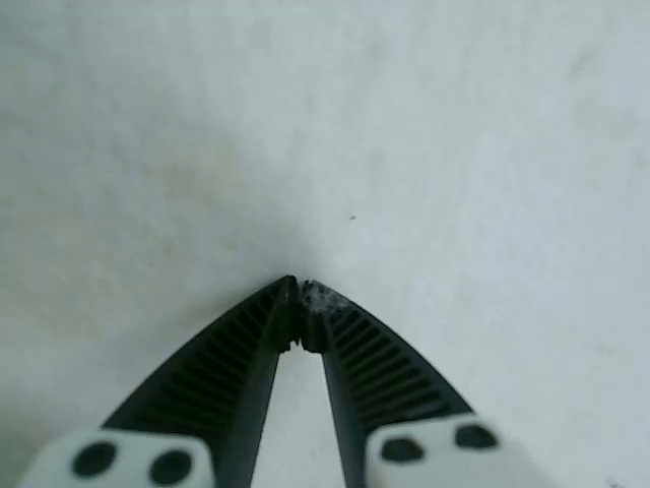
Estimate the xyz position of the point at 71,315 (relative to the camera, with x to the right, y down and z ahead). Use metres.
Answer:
(-0.072, 0.019, 0.126)

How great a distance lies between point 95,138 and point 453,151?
0.327ft

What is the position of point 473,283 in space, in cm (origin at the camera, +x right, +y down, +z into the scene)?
(4.7, 1.3, 15.5)

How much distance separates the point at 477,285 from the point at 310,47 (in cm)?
9.2

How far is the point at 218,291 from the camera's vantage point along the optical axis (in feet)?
0.439

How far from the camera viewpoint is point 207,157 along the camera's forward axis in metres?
0.124

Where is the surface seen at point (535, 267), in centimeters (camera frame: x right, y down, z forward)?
(7.0, 0.8, 15.9)

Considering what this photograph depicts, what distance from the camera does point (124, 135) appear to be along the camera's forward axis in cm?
11.8

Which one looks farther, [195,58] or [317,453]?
[317,453]

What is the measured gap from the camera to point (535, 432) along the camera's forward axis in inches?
7.19

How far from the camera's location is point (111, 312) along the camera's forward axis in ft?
0.420

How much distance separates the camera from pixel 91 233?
122 mm

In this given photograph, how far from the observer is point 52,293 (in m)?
0.123

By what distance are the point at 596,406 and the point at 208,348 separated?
167 mm

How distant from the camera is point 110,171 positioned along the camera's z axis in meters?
0.119

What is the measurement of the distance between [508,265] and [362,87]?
78 mm

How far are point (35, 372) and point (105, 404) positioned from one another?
0.068 ft

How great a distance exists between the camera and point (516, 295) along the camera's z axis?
0.161 meters
